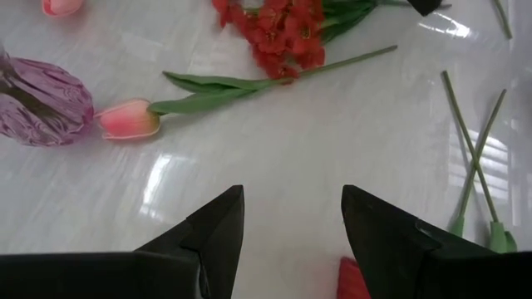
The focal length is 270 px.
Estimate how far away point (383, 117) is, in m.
0.300
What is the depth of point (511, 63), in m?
0.371
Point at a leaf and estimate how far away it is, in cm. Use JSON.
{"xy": [204, 102], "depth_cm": 24.4}
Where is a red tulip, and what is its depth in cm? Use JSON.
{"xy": [128, 123], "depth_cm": 21.0}
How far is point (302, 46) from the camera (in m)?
0.261
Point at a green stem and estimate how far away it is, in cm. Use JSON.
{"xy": [445, 74], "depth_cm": 33.8}
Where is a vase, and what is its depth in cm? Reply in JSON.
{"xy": [46, 110], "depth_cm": 18.0}
